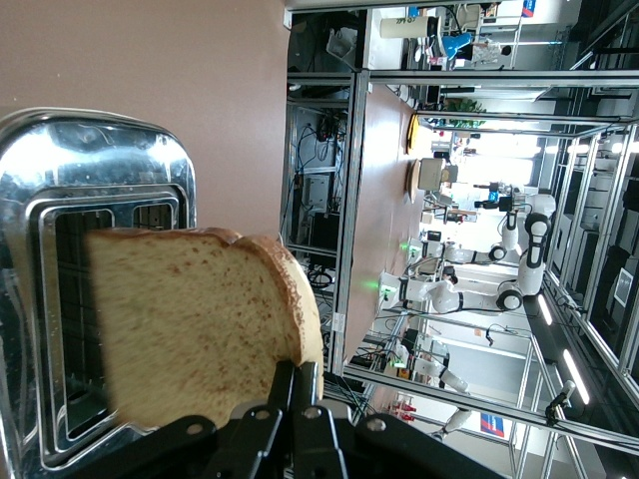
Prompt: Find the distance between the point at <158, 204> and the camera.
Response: approximately 26.6 centimeters

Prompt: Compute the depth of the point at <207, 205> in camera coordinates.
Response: approximately 59.1 centimeters

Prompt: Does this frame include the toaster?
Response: yes

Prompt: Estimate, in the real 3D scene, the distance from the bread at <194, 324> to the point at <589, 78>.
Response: approximately 133.4 centimeters

